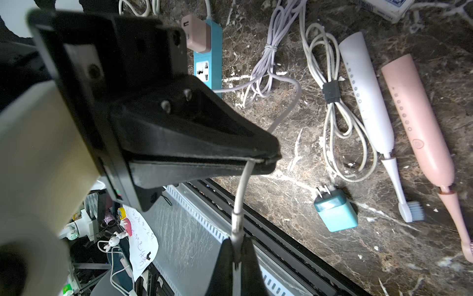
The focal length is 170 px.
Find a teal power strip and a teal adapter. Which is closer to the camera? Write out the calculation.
Teal power strip: at (207, 59), depth ~ 31.1 cm
Teal adapter: at (335, 210), depth ~ 23.1 cm
Depths: 23.1 < 31.1
Answer: teal adapter
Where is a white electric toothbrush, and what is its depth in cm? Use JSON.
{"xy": [366, 102], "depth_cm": 19.9}
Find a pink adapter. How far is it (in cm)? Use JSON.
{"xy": [197, 35], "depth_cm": 27.2}
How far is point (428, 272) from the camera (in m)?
0.207
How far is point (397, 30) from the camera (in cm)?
18.9
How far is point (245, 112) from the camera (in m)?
0.318
